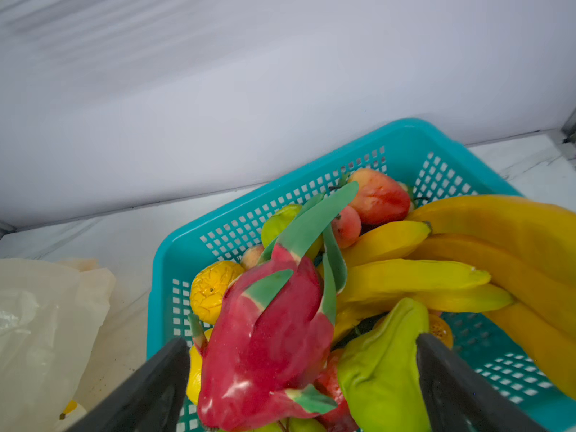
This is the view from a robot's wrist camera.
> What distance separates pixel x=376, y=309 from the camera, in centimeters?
Roughly 24.1 centimeters
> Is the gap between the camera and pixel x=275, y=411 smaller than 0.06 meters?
No
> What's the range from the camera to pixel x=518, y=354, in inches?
Roughly 8.1 inches
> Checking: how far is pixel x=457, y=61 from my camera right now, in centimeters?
Roughly 28.1 centimeters
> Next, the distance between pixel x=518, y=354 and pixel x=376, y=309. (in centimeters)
Roughly 12.2 centimeters
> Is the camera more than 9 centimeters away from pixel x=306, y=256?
Yes
